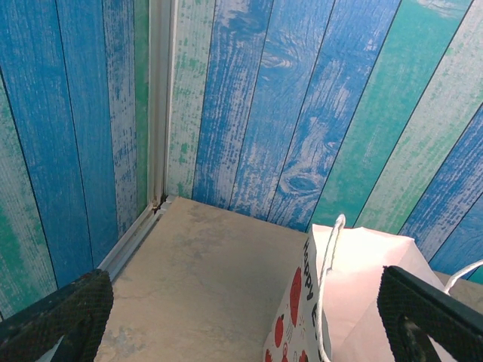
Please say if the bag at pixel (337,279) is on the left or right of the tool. Right.
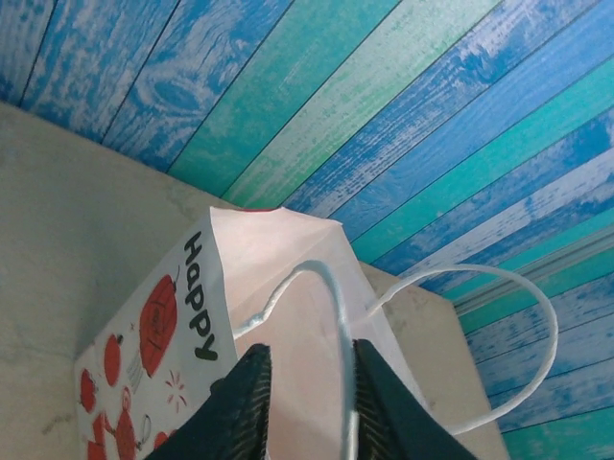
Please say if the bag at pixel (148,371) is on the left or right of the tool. Left.
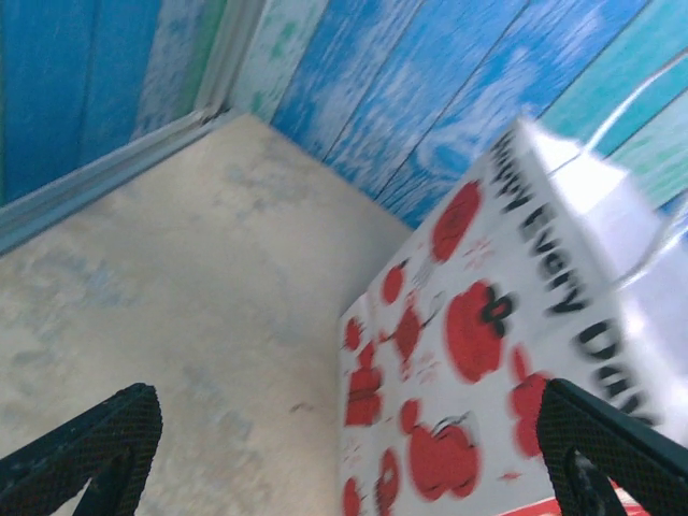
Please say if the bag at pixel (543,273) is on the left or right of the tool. Right.
